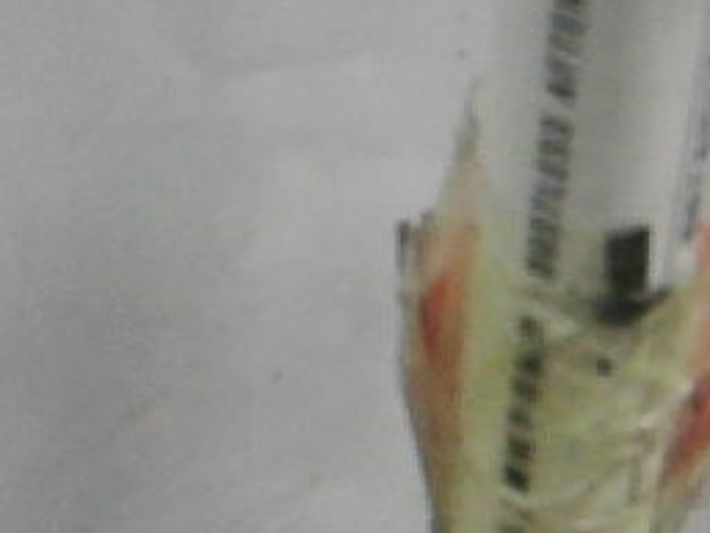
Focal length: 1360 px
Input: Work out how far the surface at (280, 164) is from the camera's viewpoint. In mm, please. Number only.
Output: 126
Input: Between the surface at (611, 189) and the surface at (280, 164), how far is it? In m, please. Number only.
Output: 0.059
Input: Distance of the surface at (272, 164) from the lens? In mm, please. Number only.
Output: 125
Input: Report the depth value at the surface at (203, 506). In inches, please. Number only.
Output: 5.6
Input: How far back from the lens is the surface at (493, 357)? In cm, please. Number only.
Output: 7.9
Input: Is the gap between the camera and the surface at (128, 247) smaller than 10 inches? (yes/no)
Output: Yes
